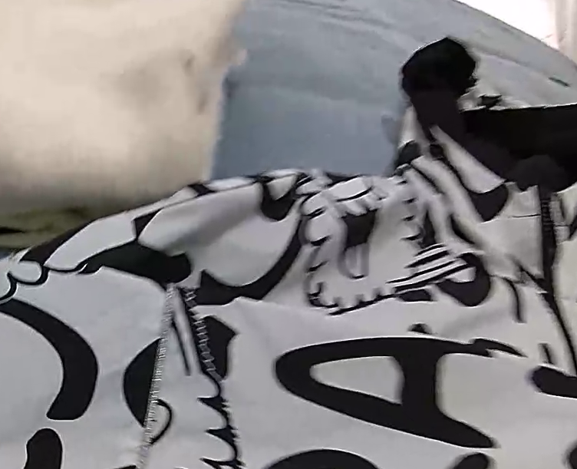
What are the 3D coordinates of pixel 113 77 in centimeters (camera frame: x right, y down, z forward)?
(-8.4, -8.7, 22.9)

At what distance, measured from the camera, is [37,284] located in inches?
6.95

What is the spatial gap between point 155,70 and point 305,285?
0.134 metres

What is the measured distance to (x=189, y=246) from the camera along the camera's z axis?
0.689ft

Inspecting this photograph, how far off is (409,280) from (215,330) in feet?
0.424

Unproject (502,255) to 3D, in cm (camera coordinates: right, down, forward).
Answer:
(14.9, 0.5, 30.5)

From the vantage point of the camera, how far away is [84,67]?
234 mm

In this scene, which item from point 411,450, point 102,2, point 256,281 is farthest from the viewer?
point 102,2

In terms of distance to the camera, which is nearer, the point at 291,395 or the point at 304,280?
the point at 291,395

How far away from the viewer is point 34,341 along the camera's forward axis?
6.48 inches

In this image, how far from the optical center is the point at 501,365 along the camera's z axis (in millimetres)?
221

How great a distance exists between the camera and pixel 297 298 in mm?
238

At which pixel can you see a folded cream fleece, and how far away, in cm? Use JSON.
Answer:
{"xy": [23, 94], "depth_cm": 21.8}

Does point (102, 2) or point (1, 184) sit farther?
point (102, 2)

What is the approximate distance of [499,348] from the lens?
24.9 cm

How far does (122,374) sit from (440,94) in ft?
1.101

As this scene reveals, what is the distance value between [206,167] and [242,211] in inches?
1.08

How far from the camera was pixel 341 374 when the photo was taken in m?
0.200
